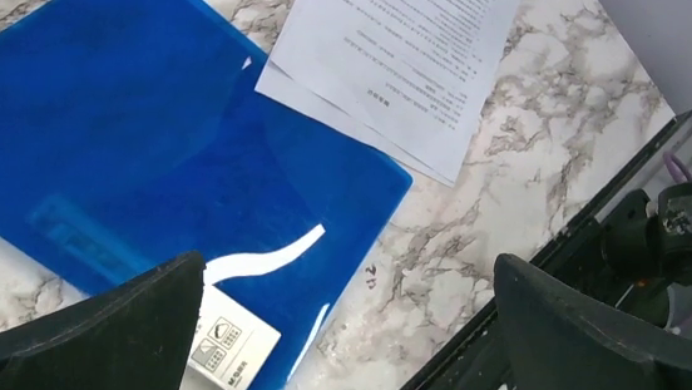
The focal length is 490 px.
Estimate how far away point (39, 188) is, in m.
0.34
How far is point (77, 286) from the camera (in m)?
0.33
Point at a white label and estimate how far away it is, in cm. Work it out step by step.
Position in the image: (233, 340)
Endpoints: (201, 373), (245, 310)
Apparent size = √((245 - 201)² + (373 - 310)²) = 77 px
Real size ≈ 5.1 cm
Distance from the camera = focal length × real size / apparent size = 490 × 5.1 / 77 = 32.5 cm
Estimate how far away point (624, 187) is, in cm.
59.2
